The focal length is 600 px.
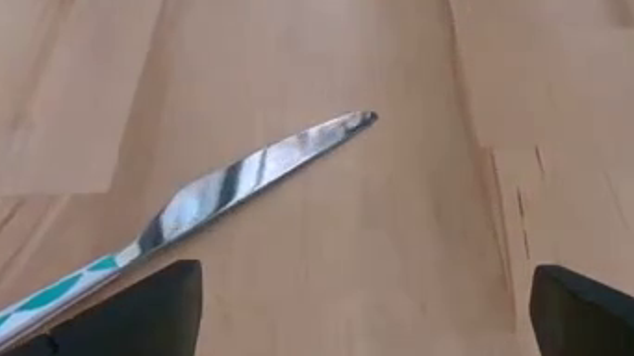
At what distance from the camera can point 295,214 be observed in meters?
0.214

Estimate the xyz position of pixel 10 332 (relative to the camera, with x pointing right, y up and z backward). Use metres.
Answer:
(-0.096, -0.048, -0.187)

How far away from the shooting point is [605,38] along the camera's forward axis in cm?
25.8

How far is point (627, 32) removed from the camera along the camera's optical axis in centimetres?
26.0

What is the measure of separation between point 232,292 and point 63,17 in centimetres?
18.3

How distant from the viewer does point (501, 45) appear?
261 mm

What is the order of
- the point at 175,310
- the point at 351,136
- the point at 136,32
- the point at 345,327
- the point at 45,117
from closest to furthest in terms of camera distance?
the point at 175,310 < the point at 345,327 < the point at 351,136 < the point at 45,117 < the point at 136,32

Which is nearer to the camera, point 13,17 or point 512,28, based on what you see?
point 512,28

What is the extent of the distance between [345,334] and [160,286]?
103mm

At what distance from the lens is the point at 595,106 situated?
0.234 metres

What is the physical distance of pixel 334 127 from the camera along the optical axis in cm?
23.7

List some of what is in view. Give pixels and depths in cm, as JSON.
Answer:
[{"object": "knife", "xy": [169, 225], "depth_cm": 21.3}]

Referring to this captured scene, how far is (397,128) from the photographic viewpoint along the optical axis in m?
0.236

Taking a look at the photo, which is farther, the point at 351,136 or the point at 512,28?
the point at 512,28

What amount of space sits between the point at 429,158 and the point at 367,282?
0.057m

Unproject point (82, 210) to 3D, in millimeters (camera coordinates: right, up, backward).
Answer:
(-87, -12, -223)

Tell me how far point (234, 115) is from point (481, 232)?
108 mm

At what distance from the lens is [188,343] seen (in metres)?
0.098
